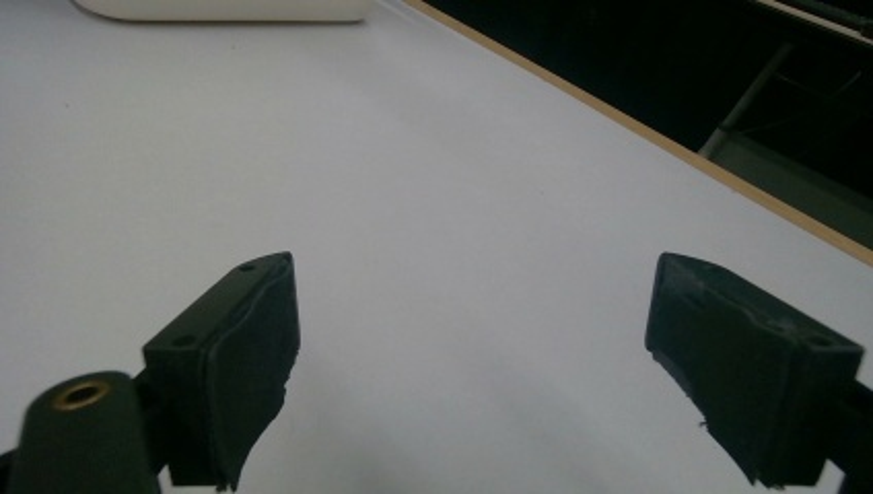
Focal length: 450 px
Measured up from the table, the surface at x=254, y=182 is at 0.0 inches.
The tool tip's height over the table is 2.6 inches.
